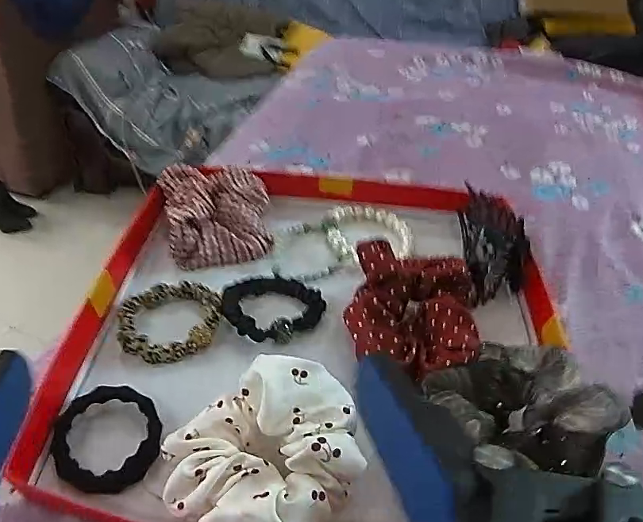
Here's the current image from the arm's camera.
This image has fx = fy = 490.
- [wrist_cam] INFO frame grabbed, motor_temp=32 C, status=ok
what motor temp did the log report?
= 32 C
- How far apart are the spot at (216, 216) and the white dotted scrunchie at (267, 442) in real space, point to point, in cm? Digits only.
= 17.2
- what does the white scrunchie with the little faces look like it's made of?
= soft fabric
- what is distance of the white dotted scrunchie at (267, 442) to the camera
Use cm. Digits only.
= 19.1
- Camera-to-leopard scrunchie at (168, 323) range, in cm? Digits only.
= 26.9
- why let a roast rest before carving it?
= Resting lets the juices settle back into the meat so less runs out when you cut it.
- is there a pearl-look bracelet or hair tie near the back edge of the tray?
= Yes, there's one made of pearl-like beads near the back.
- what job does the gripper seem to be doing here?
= picking or sorting hair accessories
